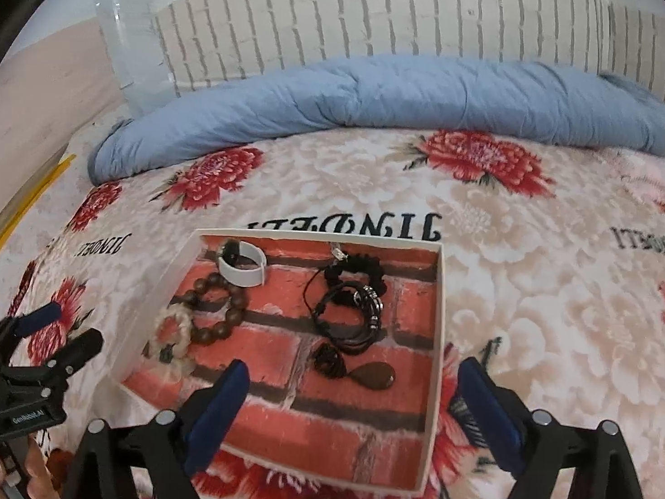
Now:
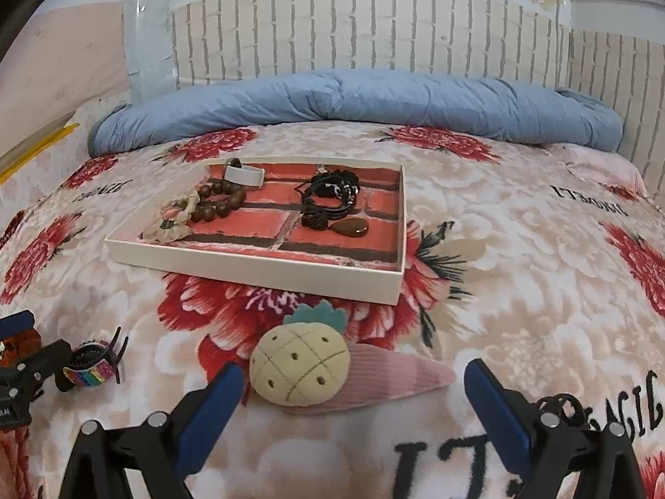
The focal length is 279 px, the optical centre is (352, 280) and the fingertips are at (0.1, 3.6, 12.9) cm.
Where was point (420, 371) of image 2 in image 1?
out of view
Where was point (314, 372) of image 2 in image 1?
out of view
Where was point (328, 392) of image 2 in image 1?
out of view
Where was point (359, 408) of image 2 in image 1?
out of view
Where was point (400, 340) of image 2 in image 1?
out of view
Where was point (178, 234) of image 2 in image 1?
[180, 372]
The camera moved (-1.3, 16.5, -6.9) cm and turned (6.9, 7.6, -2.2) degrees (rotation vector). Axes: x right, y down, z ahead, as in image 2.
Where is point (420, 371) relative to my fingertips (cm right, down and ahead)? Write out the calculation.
Same point in image 1: out of view, so can't triangulate
Depth ≈ 16.6 cm
Right of the camera ≈ 4.3 cm
Down from the camera ≈ 5.7 cm
From the fingertips = (right, down, depth) − fingertips = (4.3, 5.7, 16.6) − (0.1, 3.6, 12.9) = (4.2, 2.1, 3.7) cm
Between the fingers? no
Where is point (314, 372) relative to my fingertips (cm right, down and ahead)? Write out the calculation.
Same point in image 1: out of view, so can't triangulate
Depth ≈ 13.9 cm
Right of the camera ≈ -2.0 cm
Down from the camera ≈ 4.7 cm
From the fingertips = (right, down, depth) − fingertips = (-2.0, 4.7, 13.9) − (0.1, 3.6, 12.9) = (-2.1, 1.1, 1.0) cm
Between the fingers? maybe
